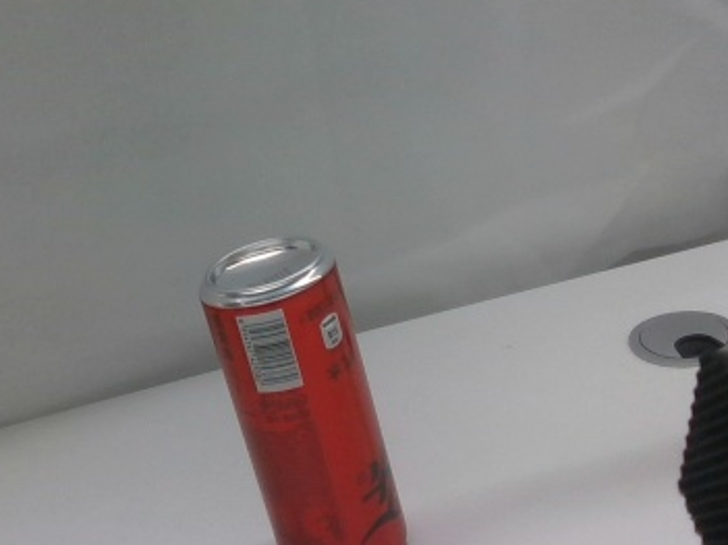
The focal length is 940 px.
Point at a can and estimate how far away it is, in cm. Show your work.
Pixel: (303, 394)
Opposite edges: (239, 421), (368, 384)
Size in the image = √((368 - 239)² + (421 - 384)²) = 134 px
Physical size ≈ 5.2 cm
Depth = focal length × physical size / size in the image = 940 × 5.2 / 134 = 36.5 cm
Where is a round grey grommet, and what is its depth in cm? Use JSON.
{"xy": [687, 340], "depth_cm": 49.5}
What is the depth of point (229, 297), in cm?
34.3
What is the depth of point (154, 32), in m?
0.560
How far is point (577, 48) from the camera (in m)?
0.596
